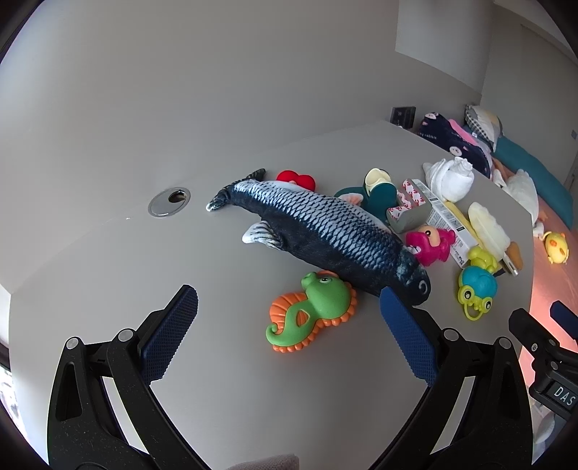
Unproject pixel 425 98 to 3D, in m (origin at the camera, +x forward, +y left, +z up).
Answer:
(0.638, -0.524, 0.509)

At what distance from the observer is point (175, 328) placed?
0.080 m

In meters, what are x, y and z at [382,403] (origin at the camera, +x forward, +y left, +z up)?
(0.119, -0.070, -0.130)

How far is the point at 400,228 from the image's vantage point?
0.763 feet

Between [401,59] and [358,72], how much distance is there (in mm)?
217

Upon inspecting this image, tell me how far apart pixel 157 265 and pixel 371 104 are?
0.568 m

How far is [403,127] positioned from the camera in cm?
62.7

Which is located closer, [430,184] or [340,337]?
[340,337]

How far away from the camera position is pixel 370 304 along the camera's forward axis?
0.595ft

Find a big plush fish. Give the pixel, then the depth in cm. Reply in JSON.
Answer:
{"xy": [325, 231], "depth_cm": 17.8}

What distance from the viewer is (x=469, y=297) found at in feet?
0.532

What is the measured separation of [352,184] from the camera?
1.009ft

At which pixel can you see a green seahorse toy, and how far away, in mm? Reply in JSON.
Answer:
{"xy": [314, 307], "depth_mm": 157}

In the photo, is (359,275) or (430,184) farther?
(430,184)

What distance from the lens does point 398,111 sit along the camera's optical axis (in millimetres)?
558

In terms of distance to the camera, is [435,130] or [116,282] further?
[435,130]

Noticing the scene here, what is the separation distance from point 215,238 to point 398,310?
19.6 centimetres

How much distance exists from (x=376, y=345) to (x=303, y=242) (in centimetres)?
10.6

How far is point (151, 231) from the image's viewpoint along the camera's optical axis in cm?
23.7
